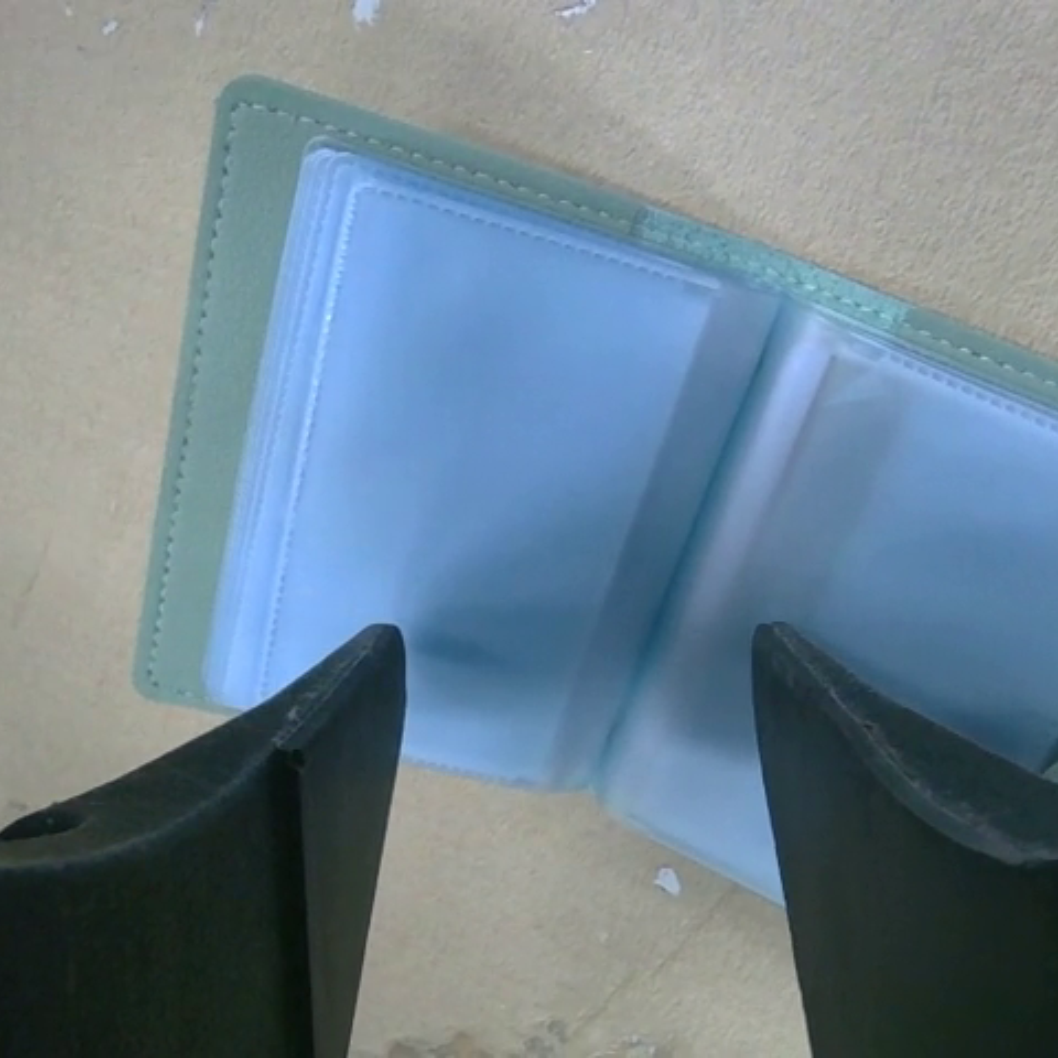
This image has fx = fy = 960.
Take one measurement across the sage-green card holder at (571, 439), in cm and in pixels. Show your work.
True size ≈ 9.9 cm
Edges: (616, 812), (795, 258)
Size in the image = √((795 − 616)² + (812 − 258)²) = 582 px
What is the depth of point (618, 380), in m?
0.14
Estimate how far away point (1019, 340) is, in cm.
13.5
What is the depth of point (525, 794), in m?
0.19
